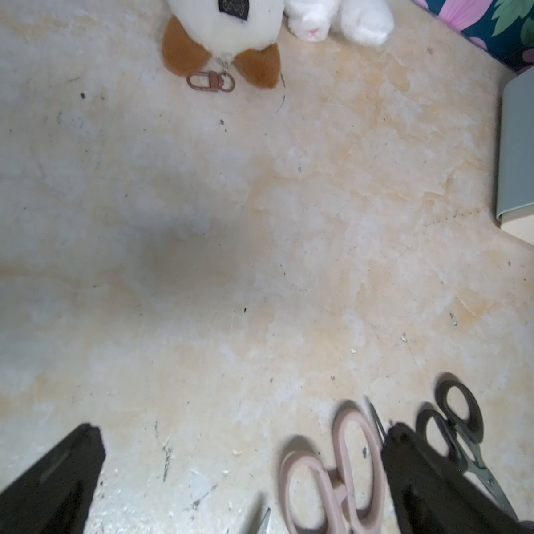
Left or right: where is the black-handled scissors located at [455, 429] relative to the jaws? Right
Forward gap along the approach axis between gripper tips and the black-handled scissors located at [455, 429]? 3.4 in
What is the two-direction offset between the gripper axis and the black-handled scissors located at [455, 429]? 6.0 in right / 4.5 in down
